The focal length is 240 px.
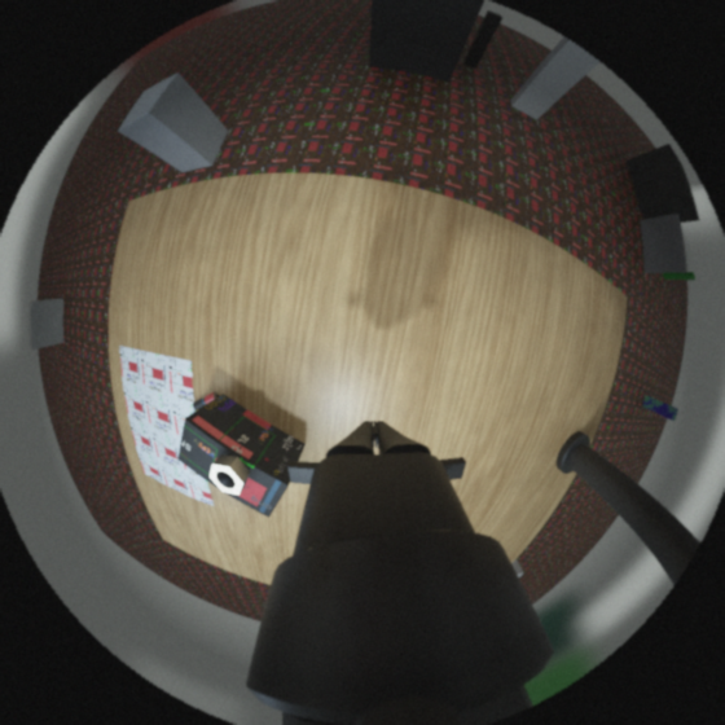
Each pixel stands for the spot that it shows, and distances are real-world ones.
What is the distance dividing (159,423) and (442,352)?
0.484 metres

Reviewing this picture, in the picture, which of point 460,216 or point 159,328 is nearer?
point 460,216

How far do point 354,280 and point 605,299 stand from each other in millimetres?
459

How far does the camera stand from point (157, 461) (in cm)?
33.2

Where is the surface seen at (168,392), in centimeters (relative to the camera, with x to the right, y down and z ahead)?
(-31.8, 5.0, 30.0)

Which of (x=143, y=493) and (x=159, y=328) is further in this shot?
(x=143, y=493)

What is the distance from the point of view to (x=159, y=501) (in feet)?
1.182

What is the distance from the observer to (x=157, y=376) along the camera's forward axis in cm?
29.4

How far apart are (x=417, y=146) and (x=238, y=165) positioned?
920 mm

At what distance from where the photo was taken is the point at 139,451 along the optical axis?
329mm

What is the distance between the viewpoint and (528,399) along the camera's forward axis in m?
0.301

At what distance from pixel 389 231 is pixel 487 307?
0.516 ft

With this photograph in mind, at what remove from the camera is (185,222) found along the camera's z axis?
0.245 m

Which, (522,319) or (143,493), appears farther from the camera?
(143,493)

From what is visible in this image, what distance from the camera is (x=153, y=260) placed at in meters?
0.255

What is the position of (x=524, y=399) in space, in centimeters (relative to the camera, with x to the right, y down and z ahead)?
(24.7, 5.6, 30.1)

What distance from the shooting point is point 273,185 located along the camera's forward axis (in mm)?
241
